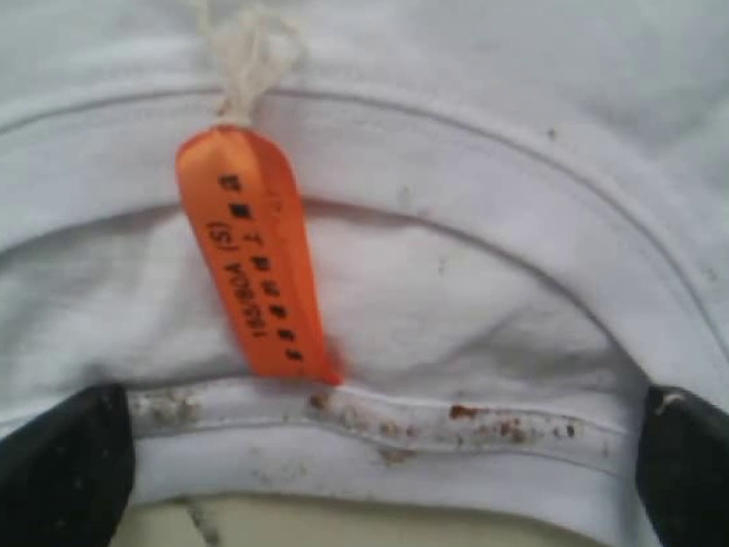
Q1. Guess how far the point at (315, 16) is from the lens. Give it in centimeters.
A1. 10 cm

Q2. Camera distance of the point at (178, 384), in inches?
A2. 5 in

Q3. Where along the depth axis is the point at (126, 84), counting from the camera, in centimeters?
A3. 11 cm

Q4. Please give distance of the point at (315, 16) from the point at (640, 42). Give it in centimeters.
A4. 5 cm

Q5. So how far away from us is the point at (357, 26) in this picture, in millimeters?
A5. 104 mm

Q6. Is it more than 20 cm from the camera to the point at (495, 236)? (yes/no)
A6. no

